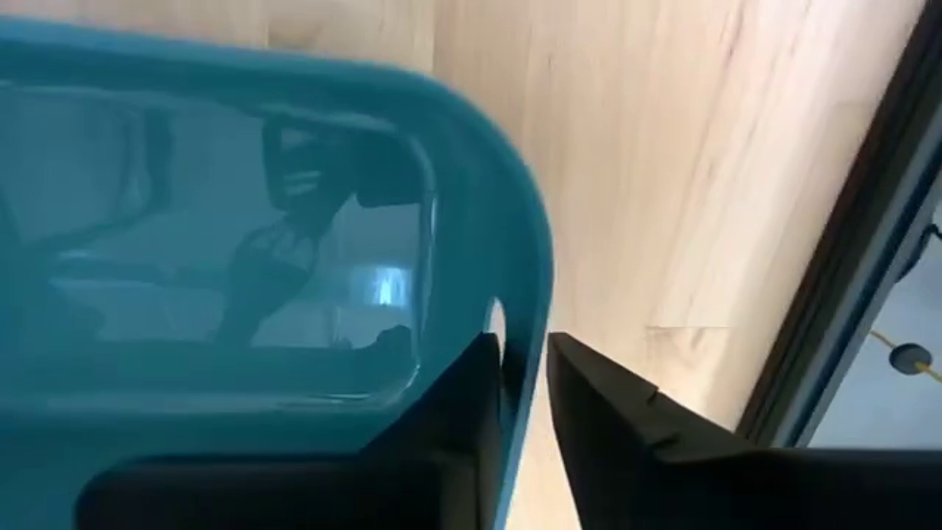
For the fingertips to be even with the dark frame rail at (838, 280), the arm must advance 0.075m.
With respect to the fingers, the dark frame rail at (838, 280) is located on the right.
